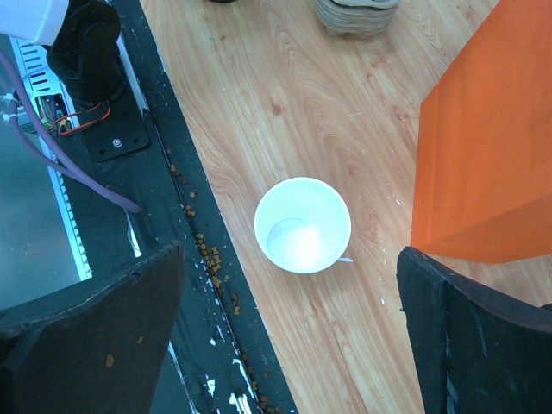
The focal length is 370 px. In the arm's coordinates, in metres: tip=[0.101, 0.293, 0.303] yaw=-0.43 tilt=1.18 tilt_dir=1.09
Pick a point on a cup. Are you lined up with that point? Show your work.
Cup: pixel (302, 223)
Where the gripper would land if it went straight down: (270, 294)
Offset right in the image ≈ 0.036 m
Offset up in the image ≈ 0.082 m
Image right, in the arm's axes = (cos(yaw), sin(yaw)) = (cos(-0.43), sin(-0.43)) = (0.909, -0.417)
Image up, in the arm's axes = (-sin(yaw), cos(yaw)) = (0.417, 0.909)
Move = offset right × image right + offset up × image up = 0.036 × (0.909, -0.417) + 0.082 × (0.417, 0.909) = (0.067, 0.060) m
New position = tip + move = (0.101, 0.293) + (0.067, 0.060) = (0.168, 0.353) m
Length of the move = √(0.067² + 0.060²) = 0.090 m
Lined up (within 0.02 m)? 0.090 ≥ 0.02, so no
